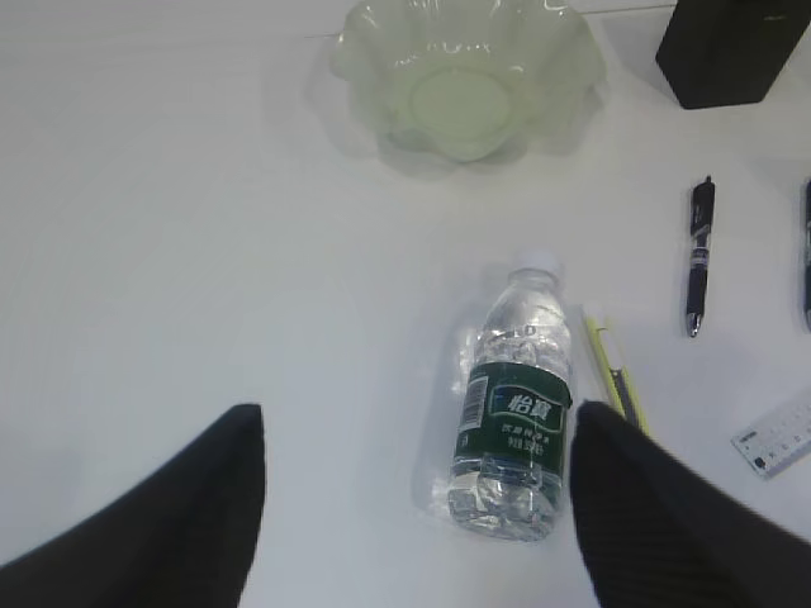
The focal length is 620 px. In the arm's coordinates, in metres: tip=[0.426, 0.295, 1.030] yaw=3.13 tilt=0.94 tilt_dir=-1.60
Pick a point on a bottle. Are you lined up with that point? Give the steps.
Bottle: at (511, 442)
Going straight down, the gripper lands at: (395, 603)
Error right in the picture ≈ 0.058 m
Error up in the picture ≈ 0.070 m
Picture right, in the arm's axes = (cos(yaw), sin(yaw)) = (cos(3.13), sin(3.13)) = (-1.000, 0.012)
Picture up, in the arm's axes = (-sin(yaw), cos(yaw)) = (-0.012, -1.000)
Move = error right · picture right + error up · picture up = 0.058 · (-1.000, 0.012) + 0.070 · (-0.012, -1.000) = (-0.059, -0.069) m
New position = tip + move = (0.426, 0.295) + (-0.059, -0.069) = (0.367, 0.226) m
Distance to move = √((-0.059)² + (-0.069)²) = 0.091 m
Lined up (within 0.02 m)? 0.091 ≥ 0.02, so no
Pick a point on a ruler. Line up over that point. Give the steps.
Ruler: at (776, 442)
Going straight down, the gripper lands at: (395, 603)
Error right in the picture ≈ 0.233 m
Error up in the picture ≈ 0.091 m
Picture right, in the arm's axes = (cos(yaw), sin(yaw)) = (cos(3.13), sin(3.13)) = (-1.000, 0.012)
Picture up, in the arm's axes = (-sin(yaw), cos(yaw)) = (-0.012, -1.000)
Move = error right · picture right + error up · picture up = 0.233 · (-1.000, 0.012) + 0.091 · (-0.012, -1.000) = (-0.234, -0.088) m
New position = tip + move = (0.426, 0.295) + (-0.234, -0.088) = (0.192, 0.207) m
Distance to move = √((-0.234)² + (-0.088)²) = 0.250 m
Already lined up (within 0.02 m)? 0.250 ≥ 0.02, so no
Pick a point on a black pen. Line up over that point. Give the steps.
Black pen: at (702, 205)
Going straight down, the gripper lands at: (395, 603)
Error right in the picture ≈ 0.228 m
Error up in the picture ≈ 0.273 m
Picture right, in the arm's axes = (cos(yaw), sin(yaw)) = (cos(3.13), sin(3.13)) = (-1.000, 0.012)
Picture up, in the arm's axes = (-sin(yaw), cos(yaw)) = (-0.012, -1.000)
Move = error right · picture right + error up · picture up = 0.228 · (-1.000, 0.012) + 0.273 · (-0.012, -1.000) = (-0.231, -0.270) m
New position = tip + move = (0.426, 0.295) + (-0.231, -0.270) = (0.195, 0.025) m
Distance to move = √((-0.231)² + (-0.270)²) = 0.355 m
Already lined up (within 0.02 m)? 0.355 ≥ 0.02, so no
